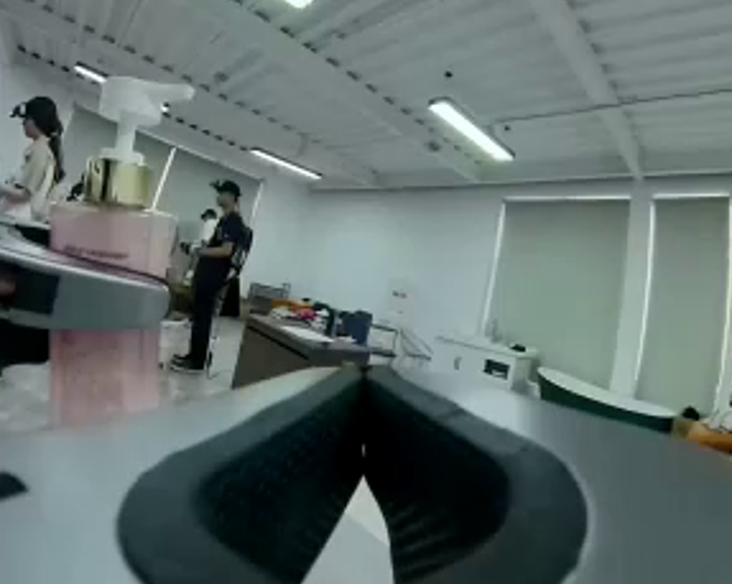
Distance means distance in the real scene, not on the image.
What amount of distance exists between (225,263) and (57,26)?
9.813 ft

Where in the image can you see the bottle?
[103, 373]

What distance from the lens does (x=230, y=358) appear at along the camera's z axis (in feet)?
13.498

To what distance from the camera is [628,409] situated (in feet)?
9.115

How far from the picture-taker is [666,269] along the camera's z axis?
3.215 metres

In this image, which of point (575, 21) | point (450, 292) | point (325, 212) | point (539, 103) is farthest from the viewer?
point (325, 212)

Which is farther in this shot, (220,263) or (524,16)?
(220,263)

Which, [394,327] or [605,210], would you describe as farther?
[394,327]

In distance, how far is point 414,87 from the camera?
2930mm

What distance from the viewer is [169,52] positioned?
308.0 cm

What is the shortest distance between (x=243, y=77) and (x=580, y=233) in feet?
12.920

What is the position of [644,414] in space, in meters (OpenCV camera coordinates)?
(2.134, 1.073, 2.710)

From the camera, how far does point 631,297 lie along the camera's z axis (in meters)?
3.419

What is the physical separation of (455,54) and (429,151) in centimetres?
131.9

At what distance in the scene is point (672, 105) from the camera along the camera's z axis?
7.261ft

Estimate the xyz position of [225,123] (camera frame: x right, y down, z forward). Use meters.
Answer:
(-1.881, -2.132, 4.551)

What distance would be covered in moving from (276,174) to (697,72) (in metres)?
4.951

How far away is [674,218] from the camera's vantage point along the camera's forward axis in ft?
10.391
